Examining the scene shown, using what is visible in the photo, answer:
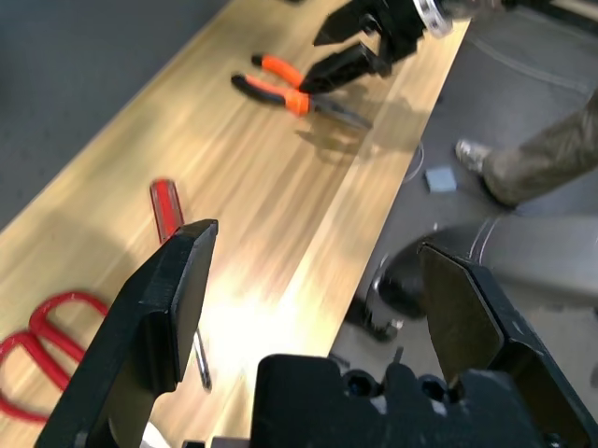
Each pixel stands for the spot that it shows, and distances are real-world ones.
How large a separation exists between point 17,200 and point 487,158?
4.258 feet

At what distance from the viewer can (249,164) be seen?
0.358 m

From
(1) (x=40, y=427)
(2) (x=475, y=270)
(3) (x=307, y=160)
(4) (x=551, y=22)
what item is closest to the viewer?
(2) (x=475, y=270)

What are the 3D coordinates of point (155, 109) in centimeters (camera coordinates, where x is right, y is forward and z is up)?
(-15.0, 38.5, 12.3)

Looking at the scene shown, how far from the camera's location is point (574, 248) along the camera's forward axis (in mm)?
311

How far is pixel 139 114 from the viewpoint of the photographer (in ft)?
1.253

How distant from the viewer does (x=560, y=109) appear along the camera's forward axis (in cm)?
143.9

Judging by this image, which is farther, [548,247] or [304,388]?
[548,247]

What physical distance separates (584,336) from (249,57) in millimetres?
1247

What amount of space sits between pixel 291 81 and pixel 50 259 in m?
0.289

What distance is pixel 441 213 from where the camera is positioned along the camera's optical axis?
1.188 m

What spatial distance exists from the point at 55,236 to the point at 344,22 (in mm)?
318

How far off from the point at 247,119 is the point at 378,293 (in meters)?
0.461

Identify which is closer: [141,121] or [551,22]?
[141,121]

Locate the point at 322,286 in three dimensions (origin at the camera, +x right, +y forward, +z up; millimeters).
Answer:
(21, 306, -50)

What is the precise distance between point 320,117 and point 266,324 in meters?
0.221

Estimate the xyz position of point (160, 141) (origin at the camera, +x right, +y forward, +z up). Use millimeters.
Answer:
(-138, 368, 85)

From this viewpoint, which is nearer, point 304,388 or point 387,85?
point 304,388

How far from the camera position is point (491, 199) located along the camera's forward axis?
3.983 ft

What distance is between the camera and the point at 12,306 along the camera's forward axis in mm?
295

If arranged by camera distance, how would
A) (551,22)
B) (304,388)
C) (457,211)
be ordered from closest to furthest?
(304,388)
(457,211)
(551,22)

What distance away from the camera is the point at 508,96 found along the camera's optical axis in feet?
4.753

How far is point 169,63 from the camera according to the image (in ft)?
1.350
